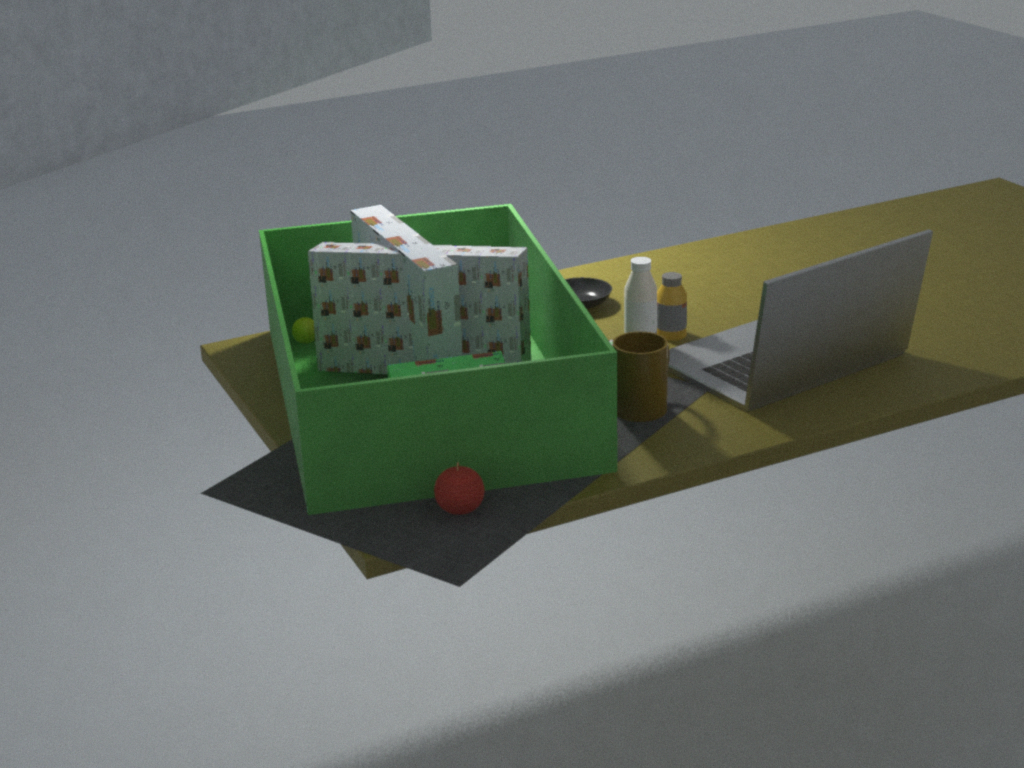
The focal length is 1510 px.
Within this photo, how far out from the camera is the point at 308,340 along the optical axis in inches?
92.21

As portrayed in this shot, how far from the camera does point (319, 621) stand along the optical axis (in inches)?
116.40

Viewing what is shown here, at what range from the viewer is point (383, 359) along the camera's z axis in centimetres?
220.8

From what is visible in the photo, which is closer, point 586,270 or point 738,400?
point 738,400

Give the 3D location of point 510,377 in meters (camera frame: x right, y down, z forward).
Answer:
(-0.002, -0.008, 1.869)

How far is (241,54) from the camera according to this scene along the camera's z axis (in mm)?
6419

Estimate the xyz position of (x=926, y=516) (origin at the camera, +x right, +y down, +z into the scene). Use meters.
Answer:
(0.886, 0.283, 3.240)

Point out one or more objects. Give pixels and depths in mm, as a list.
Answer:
- laptop [813,327]: 2096 mm
- box [380,312]: 2185 mm

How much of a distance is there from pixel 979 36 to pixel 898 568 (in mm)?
4834

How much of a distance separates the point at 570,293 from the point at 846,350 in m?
0.418

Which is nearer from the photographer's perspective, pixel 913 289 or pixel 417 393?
pixel 417 393

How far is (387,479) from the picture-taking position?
1.890 metres

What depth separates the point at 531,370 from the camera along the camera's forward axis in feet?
6.139

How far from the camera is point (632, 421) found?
208.8cm

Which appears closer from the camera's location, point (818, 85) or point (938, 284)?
point (938, 284)

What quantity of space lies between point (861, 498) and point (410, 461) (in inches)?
66.66

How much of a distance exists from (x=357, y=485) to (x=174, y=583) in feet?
4.401

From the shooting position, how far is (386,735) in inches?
103.72
